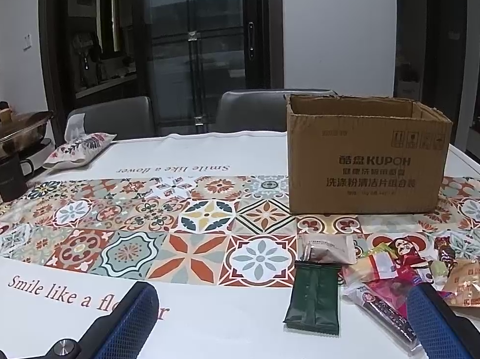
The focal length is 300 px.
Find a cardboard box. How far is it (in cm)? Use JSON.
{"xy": [360, 155], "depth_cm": 38.7}
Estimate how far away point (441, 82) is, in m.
2.864
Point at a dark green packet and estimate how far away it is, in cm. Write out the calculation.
Pixel: (314, 291)
Opposite edges: (291, 294), (338, 300)
Size in pixels = √((338 - 291)² + (300 - 294)²) = 47 px
Actual size ≈ 4.8 cm
Distance = focal length × actual size / size in pixels = 300 × 4.8 / 47 = 30.6 cm
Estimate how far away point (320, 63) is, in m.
1.411
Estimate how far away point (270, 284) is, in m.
0.321
